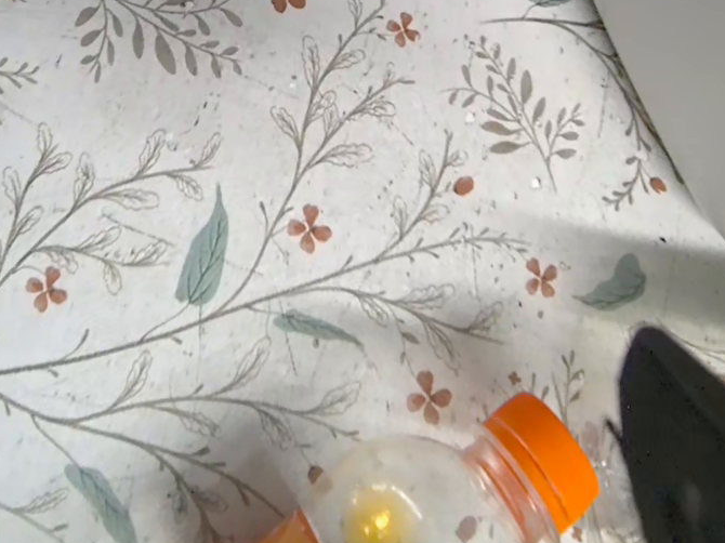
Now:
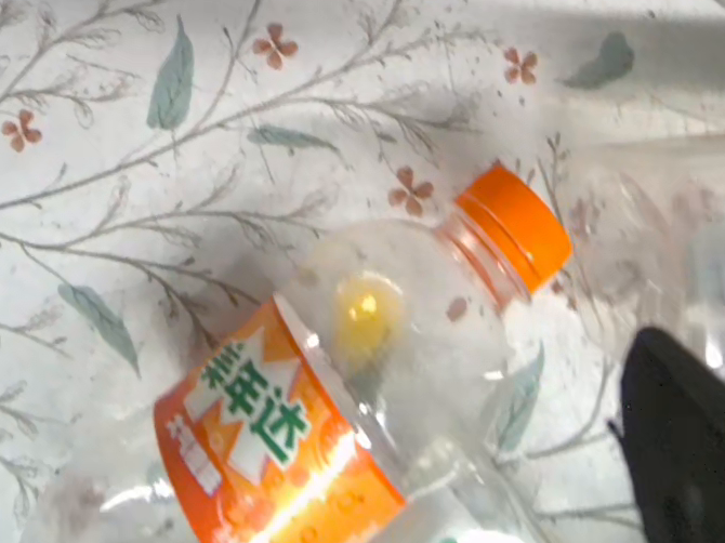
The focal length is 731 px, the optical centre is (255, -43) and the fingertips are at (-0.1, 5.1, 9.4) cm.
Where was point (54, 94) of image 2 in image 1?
[84, 253]
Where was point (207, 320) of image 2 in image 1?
[215, 519]
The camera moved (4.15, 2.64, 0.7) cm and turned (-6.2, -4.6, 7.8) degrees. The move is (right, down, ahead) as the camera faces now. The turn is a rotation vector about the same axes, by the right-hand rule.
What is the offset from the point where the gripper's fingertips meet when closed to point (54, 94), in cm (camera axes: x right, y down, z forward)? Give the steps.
Same point in image 1: (84, 253)
Lens distortion: small
Corrected for the turn = (84, 253) rotated by (6.2, 4.6, -7.8) degrees = (184, 177)
Shift in x = 184 - 54 = 130 px
Pixels from centre = 184 - 255 = -71 px
Depth = (focal length * move right - pixels from centre * move ahead) / shift = (731 * 4.15 - (-71) * 0.7) / 130 = (3033.65 - (-49.7)) / 130 = 3083.35 / 130 = 23.7 cm
Right of the camera ≈ -6.5 cm
Down from the camera ≈ 4.1 cm
From the fingertips = (right, down, depth) - fingertips = (-6.5, 4.1, 23.7) - (-0.1, 5.1, 9.4) = (-6.4, -1.0, 14.3) cm
Would closing now pinch that exact spot? no
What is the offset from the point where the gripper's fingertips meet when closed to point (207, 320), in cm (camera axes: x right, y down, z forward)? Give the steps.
Same point in image 1: (215, 519)
Lens distortion: small
Corrected for the turn = (215, 519) rotated by (6.2, 4.6, -7.8) degrees = (341, 400)
Shift in x = 341 - 207 = 134 px
Pixels from centre = 341 - 255 = 86 px
Depth = (focal length * move right - pixels from centre * move ahead) / shift = (731 * 4.15 - 86 * 0.7) / 134 = (3033.65 - 60.2) / 134 = 2973.45 / 134 = 22.2 cm
Right of the camera ≈ -1.5 cm
Down from the camera ≈ 10.3 cm
From the fingertips = (right, down, depth) - fingertips = (-1.5, 10.3, 22.2) - (-0.1, 5.1, 9.4) = (-1.4, 5.2, 12.8) cm
Would closing now pinch that exact spot? no
